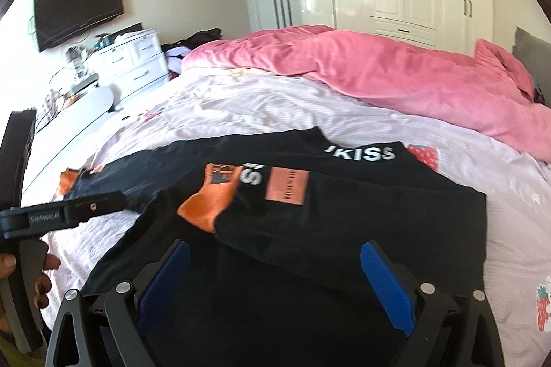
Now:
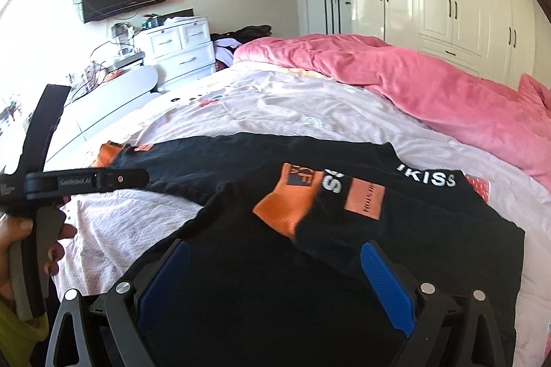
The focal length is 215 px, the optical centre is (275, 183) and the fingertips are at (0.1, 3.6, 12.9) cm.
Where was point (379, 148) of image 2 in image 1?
[304, 133]
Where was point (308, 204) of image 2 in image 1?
[227, 200]
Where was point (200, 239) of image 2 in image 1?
[138, 245]
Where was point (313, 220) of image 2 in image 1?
[233, 214]
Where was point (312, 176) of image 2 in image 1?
[232, 172]
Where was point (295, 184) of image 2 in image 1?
[217, 182]
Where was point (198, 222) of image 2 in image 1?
[136, 229]
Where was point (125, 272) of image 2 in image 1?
[85, 284]
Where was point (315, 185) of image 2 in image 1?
[234, 180]
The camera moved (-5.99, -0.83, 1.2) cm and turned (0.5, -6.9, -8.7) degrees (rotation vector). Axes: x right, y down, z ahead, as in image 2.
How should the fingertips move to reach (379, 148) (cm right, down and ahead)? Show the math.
Same point in image 1: (304, 133)
Lens distortion: too large to triangulate
Depth: about 28.2 cm
Right of the camera: about 15.1 cm
Down from the camera: about -5.1 cm
From the fingertips = (right, down, depth) - fingertips = (15.1, -5.1, 28.2) - (0.1, 3.6, 12.9) = (15.0, -8.7, 15.3) cm
Between the fingers? no
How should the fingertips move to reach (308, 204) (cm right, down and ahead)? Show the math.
Same point in image 1: (227, 200)
Lens distortion: small
Corrected for the turn = (227, 200) rotated by (-0.5, 6.9, 8.7) degrees = (251, 196)
Parallax in x = 251 - 308 = -57 px
Pixels from centre = 251 - 275 = -24 px
Depth = (focal length * move right - pixels from centre * move ahead) / parallax = (215 * (-5.99) - (-24) * 1.2) / (-57) = (-1287.85 - (-28.8)) / (-57) = -1259.05 / (-57) = 22.1 cm
Right of the camera = (x - centre x) * depth / focal length = (308 - 275) * 22.1 / 215 = 3.4 cm
Down from the camera = (y - centre y) * depth / focal length = (204 - 183) * 22.1 / 215 = 2.2 cm
From the fingertips = (right, down, depth) - fingertips = (3.4, 2.2, 22.1) - (0.1, 3.6, 12.9) = (3.3, -1.4, 9.2) cm
Between the fingers? no
